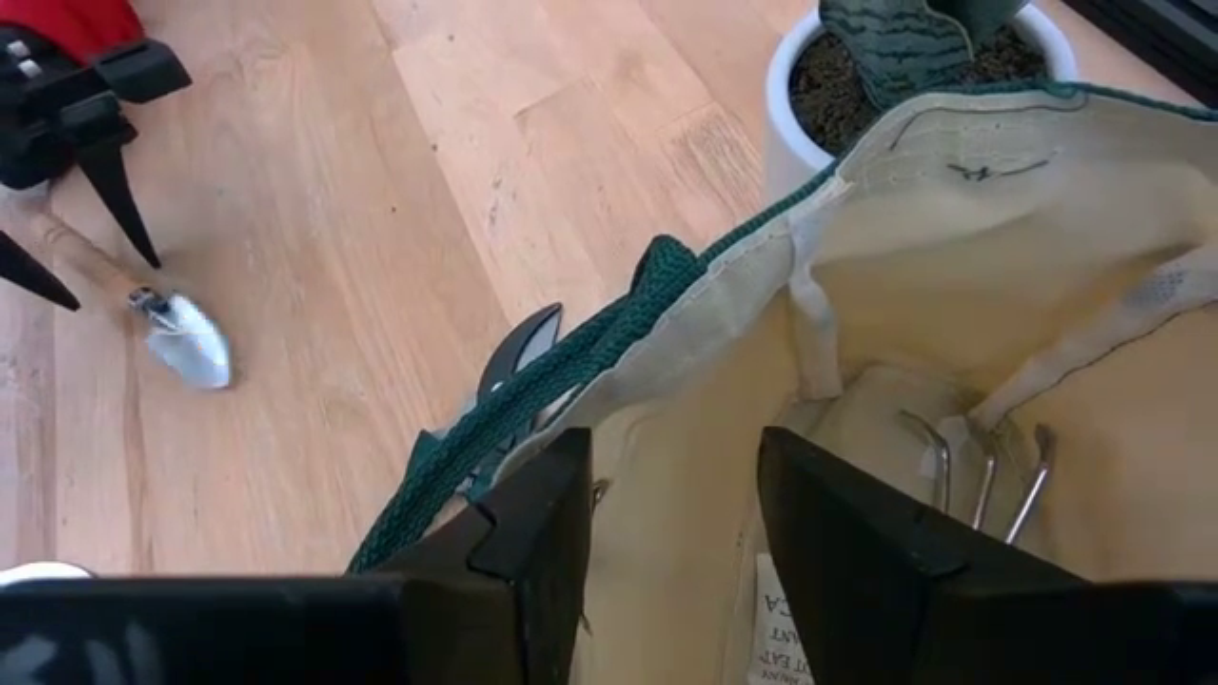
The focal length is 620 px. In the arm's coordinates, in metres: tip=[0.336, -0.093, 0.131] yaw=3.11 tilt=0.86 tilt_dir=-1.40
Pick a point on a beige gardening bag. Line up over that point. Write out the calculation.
Beige gardening bag: pixel (990, 286)
Where the gripper would land: (724, 551)
Gap right in the picture ≈ 0.073 m
Gap up in the picture ≈ 0.045 m
Picture right, in the arm's axes = (cos(yaw), sin(yaw)) = (cos(3.11), sin(3.11)) = (-1.000, 0.032)
Picture up, in the arm's axes = (-sin(yaw), cos(yaw)) = (-0.032, -1.000)
Move = gap right × picture right + gap up × picture up = 0.073 × (-1.000, 0.032) + 0.045 × (-0.032, -1.000) = (-0.074, -0.043) m
Target = tip + move = (0.336, -0.093) + (-0.074, -0.043) = (0.262, -0.136) m
Length of the move = √((-0.074)² + (-0.043)²) = 0.086 m
Lined up already (within 0.02 m)? 0.086 ≥ 0.02, so no
